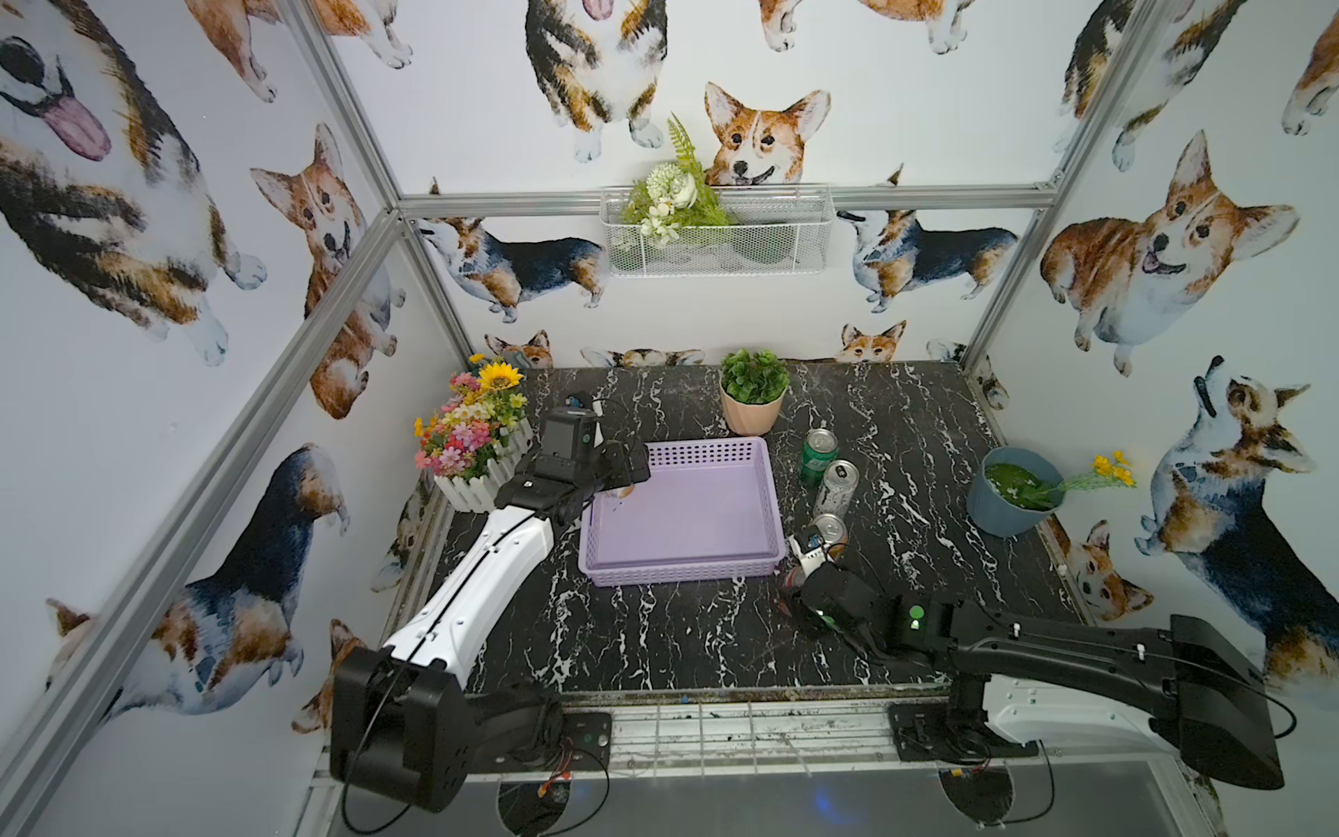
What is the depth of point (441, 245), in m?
1.02
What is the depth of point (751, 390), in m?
1.02
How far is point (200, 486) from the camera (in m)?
0.55
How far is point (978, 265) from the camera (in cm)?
108.6
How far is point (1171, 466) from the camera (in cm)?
75.6
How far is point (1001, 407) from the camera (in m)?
1.18
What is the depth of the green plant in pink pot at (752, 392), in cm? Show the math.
True size ~ 12.8 cm
Endpoints: (720, 392), (784, 392)
Size in pixels = 784 - 720 = 64 px
Focal length ~ 520 px
Depth = focal length * true size / size in pixels = 520 * 12.8 / 64 = 104.0 cm
